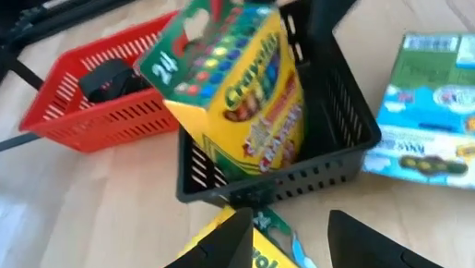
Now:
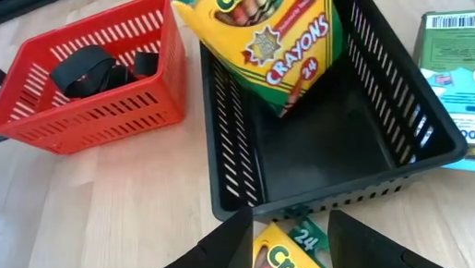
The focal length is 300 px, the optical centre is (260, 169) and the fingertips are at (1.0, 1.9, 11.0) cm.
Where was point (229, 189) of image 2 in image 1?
[195, 179]
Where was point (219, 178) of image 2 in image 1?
[184, 168]
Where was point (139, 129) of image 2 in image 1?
[148, 133]
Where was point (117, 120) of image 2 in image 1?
[129, 123]
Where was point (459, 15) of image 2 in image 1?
[435, 38]
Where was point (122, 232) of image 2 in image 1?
[125, 223]
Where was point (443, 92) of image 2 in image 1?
[401, 109]
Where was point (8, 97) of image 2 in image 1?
[43, 101]
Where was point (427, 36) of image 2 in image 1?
[401, 55]
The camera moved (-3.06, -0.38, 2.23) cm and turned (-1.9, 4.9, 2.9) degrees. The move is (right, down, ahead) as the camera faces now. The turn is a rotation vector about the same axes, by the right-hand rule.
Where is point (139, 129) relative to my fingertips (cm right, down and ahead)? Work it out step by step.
Same point in image 1: (148, 133)
Lens distortion: small
With the camera's turn undone = (148, 133) rotated by (1.9, -4.9, -2.9) degrees = (115, 128)
Disparity in x = 115 - 139 = -24 px
Pixels from centre = 115 - 260 = -145 px
Depth = (focal length * move right - pixels from centre * move ahead) / disparity = (300 * (-3.06) - (-145) * 2.23) / (-24) = (-918 - (-323.35)) / (-24) = -594.65 / (-24) = 24.8 cm
Right of the camera = (x - centre x) * depth / focal length = (139 - 260) * 24.8 / 300 = -10.0 cm
Down from the camera = (y - centre y) * depth / focal length = (129 - 169) * 24.8 / 300 = -3.3 cm
Offset = (right, down, depth) - fingertips = (-10.0, -3.3, 24.8) - (1.0, 1.9, 11.0) = (-11.0, -5.2, 13.8) cm
Between the fingers? no
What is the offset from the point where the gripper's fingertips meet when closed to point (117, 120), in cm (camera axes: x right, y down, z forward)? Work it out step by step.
Same point in image 1: (129, 123)
Lens distortion: small
With the camera's turn undone = (129, 123) rotated by (1.9, -4.9, -2.9) degrees = (94, 118)
Disparity in x = 94 - 117 = -23 px
Pixels from centre = 94 - 260 = -166 px
Depth = (focal length * move right - pixels from centre * move ahead) / disparity = (300 * (-3.06) - (-166) * 2.23) / (-23) = (-918 - (-370.18)) / (-23) = -547.82 / (-23) = 23.8 cm
Right of the camera ~ -11.5 cm
Down from the camera ~ -3.9 cm
Offset = (right, down, depth) - fingertips = (-11.5, -3.9, 23.8) - (1.0, 1.9, 11.0) = (-12.5, -5.8, 12.8) cm
Between the fingers? no
